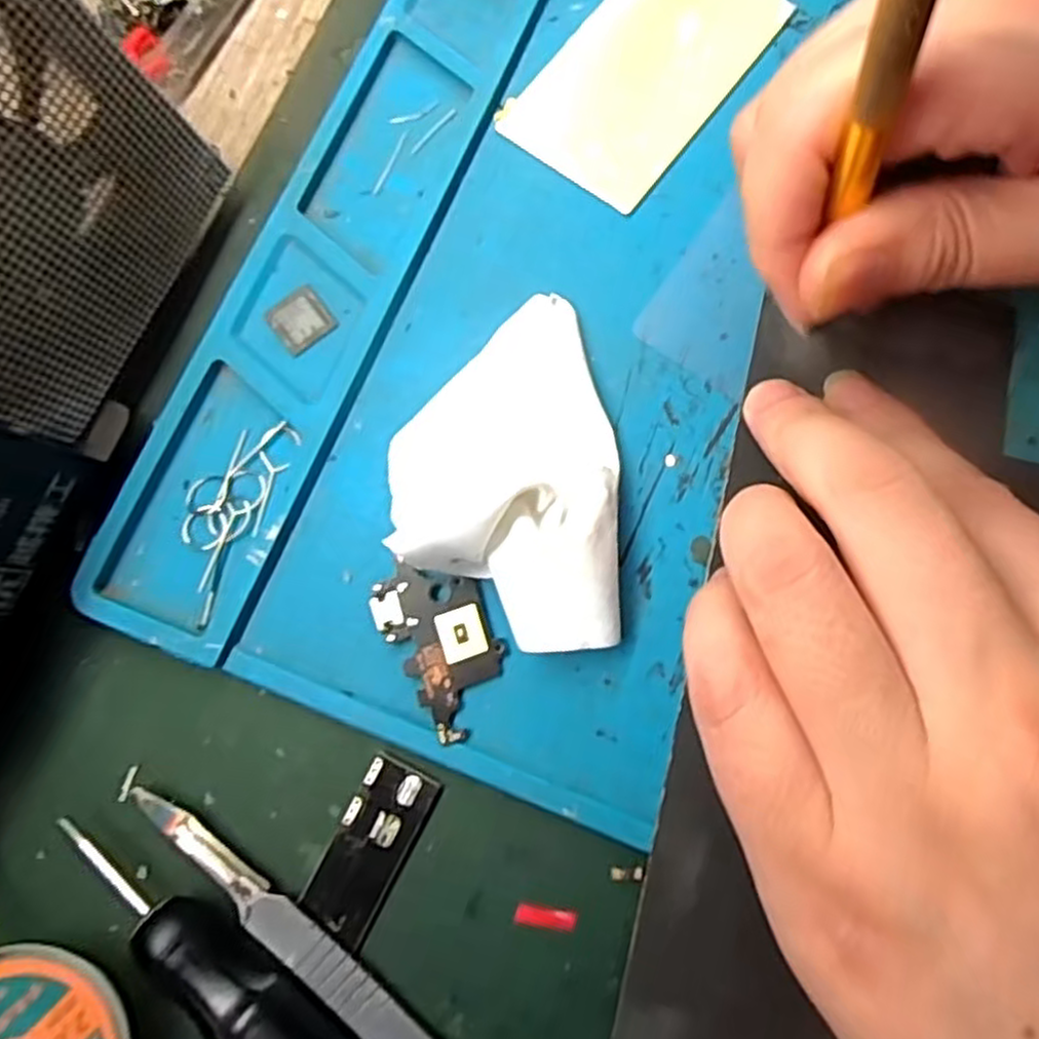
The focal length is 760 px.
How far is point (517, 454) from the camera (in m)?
0.161
